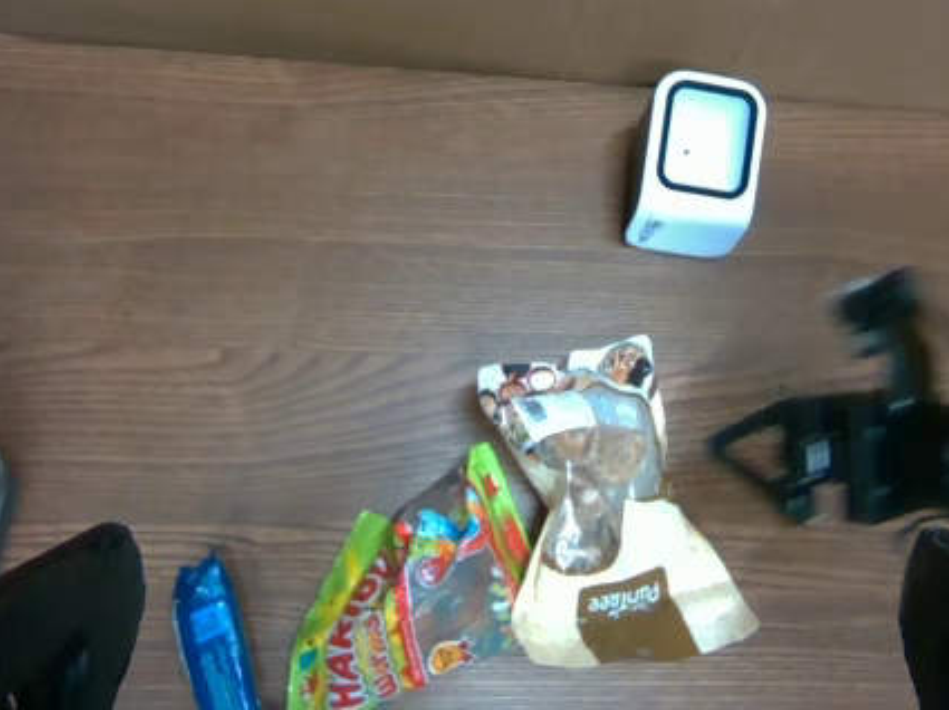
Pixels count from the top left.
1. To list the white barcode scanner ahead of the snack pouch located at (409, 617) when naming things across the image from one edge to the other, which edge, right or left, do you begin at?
right
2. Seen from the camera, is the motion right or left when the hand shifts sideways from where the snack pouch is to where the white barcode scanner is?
right
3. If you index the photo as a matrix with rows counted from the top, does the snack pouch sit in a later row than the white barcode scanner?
yes
